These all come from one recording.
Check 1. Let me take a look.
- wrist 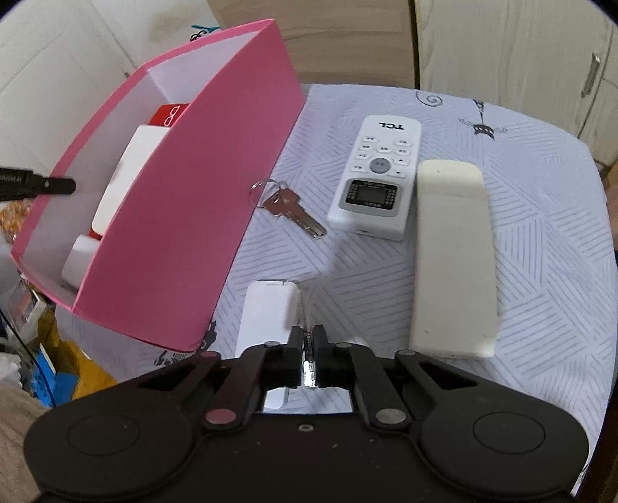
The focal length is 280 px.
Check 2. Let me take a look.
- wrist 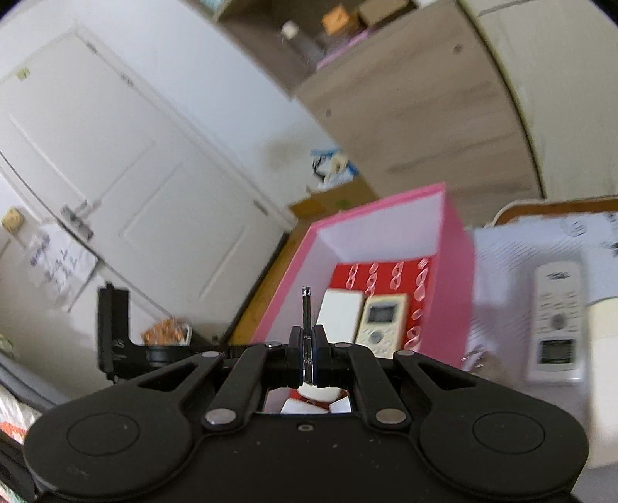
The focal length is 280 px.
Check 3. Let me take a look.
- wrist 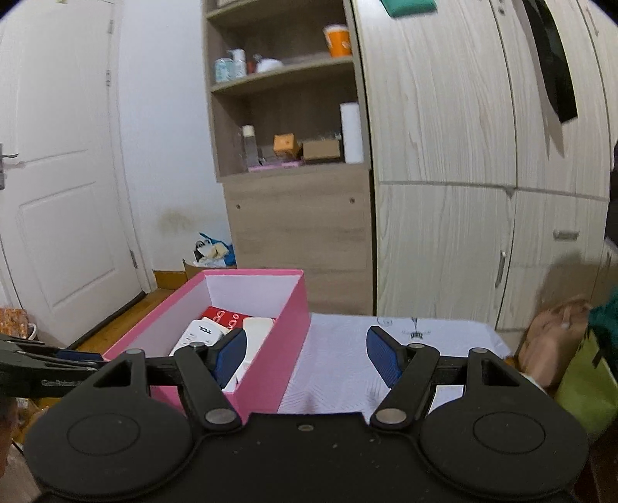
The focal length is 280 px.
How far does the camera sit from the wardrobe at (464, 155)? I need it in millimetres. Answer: 595 millimeters
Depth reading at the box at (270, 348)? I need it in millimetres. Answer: 323 millimeters
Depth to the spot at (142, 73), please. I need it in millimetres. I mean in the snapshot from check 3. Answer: 1098 millimeters
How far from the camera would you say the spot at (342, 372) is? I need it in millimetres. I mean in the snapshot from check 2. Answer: 91 millimeters
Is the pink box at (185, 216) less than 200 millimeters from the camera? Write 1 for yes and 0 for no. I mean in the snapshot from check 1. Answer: 1
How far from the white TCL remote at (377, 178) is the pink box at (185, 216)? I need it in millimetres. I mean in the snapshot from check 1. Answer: 135 millimeters
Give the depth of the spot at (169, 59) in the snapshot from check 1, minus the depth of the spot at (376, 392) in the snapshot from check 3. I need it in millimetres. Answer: -96 millimeters
